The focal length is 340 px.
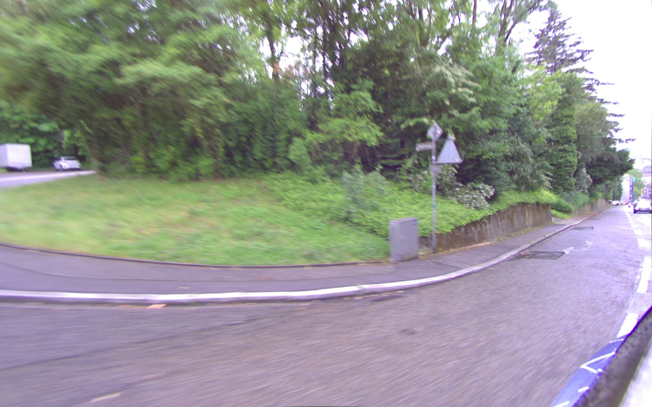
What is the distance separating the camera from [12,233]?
703 cm

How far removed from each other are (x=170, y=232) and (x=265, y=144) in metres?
5.03

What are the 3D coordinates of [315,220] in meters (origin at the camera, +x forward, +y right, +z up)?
(9.44, -0.17, -0.57)

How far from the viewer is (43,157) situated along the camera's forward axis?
39242 mm

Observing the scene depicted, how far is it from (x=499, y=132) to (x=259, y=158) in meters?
11.1

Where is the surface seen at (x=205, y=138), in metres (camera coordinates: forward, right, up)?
(11.64, -4.00, 2.03)

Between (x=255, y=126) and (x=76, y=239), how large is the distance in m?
6.33

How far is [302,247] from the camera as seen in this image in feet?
25.5

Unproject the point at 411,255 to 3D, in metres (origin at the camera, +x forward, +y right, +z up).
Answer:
(8.73, 2.32, -1.39)

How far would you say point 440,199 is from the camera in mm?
12301

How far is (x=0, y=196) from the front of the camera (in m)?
9.00

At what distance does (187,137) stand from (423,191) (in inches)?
349

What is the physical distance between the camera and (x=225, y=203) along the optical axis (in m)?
9.68

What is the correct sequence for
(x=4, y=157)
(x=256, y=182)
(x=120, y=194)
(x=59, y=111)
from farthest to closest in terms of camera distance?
(x=4, y=157) → (x=59, y=111) → (x=256, y=182) → (x=120, y=194)

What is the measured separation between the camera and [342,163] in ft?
46.4

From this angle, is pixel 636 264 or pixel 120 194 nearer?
pixel 636 264

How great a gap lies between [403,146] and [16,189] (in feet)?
45.0

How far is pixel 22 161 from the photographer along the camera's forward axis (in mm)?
34744

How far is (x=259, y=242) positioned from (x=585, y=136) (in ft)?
145

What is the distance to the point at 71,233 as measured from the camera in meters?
6.99

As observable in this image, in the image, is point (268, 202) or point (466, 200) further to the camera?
point (466, 200)

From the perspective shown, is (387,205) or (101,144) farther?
(101,144)

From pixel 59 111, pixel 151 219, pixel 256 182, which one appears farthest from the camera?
pixel 59 111
